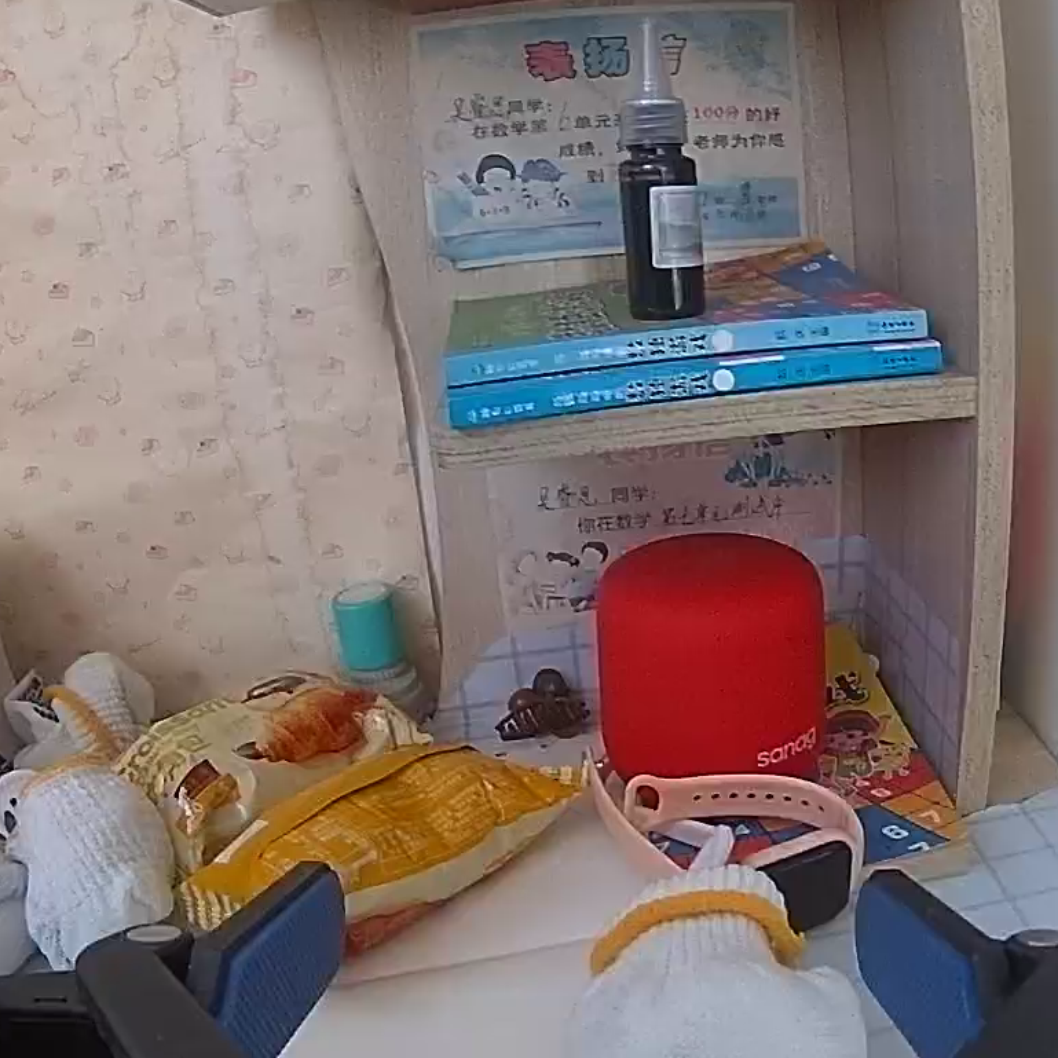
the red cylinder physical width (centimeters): 7.2
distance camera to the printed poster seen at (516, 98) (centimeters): 33.5
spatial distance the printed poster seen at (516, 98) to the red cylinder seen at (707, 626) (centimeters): 20.3
